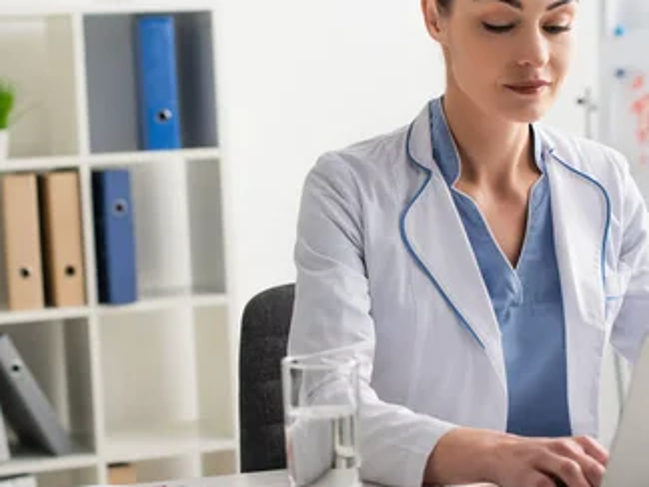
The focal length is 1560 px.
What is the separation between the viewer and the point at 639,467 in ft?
4.18

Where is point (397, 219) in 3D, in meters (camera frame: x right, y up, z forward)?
(0.09, 0.03, 1.88)

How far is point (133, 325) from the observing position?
3.50 metres

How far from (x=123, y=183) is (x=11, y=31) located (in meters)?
0.47

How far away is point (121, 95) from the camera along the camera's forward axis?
3.25 metres

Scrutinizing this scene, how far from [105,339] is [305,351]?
5.78 feet

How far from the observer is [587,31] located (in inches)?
151

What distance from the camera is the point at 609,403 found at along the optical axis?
3896 millimetres

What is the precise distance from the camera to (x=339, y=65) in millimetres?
3631

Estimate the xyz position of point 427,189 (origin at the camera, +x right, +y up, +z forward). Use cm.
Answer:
(12, 7, 189)

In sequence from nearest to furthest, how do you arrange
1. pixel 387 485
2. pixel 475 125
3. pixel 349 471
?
pixel 349 471, pixel 387 485, pixel 475 125

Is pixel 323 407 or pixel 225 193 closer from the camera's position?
pixel 323 407

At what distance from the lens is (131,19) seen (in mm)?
3245

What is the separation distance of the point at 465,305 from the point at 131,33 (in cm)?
161

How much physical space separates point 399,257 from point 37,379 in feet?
5.80

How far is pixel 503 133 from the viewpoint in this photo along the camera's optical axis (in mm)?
1931

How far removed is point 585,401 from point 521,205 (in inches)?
9.9

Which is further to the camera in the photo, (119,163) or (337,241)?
(119,163)

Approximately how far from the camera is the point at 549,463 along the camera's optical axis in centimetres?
141

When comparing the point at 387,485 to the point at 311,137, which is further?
the point at 311,137

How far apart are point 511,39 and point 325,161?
0.27 meters

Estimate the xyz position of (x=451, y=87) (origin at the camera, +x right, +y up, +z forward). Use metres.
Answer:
(0.16, 0.20, 1.95)

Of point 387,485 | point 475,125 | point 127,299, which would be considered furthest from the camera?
point 127,299
